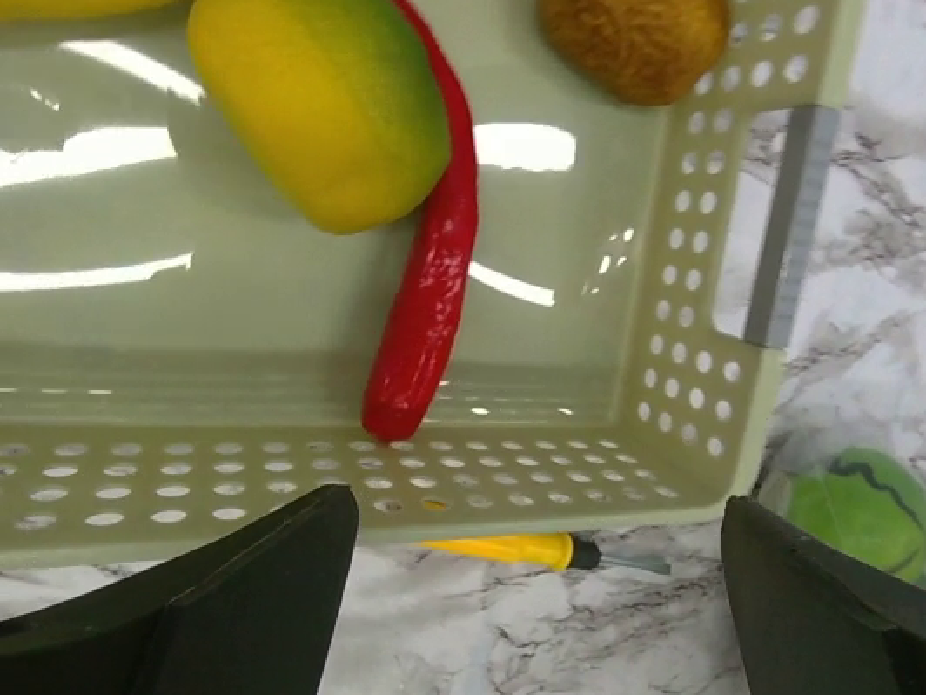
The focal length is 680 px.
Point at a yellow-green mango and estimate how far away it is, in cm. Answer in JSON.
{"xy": [321, 105], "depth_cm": 16.8}
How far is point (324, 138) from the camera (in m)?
0.17
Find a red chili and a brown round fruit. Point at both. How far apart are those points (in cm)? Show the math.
Red chili: pixel (427, 263), depth ~ 23.3 cm
Brown round fruit: pixel (637, 37), depth ~ 22.5 cm
Difference across the image ~ 10.2 cm
Depth difference = 23.3 - 22.5 = 0.8 cm
Straight-line distance = sqrt(difference across the image**2 + depth difference**2) = sqrt(10.2**2 + 0.8**2) = 10.2 cm
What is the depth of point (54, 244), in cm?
20.8
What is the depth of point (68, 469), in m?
0.20
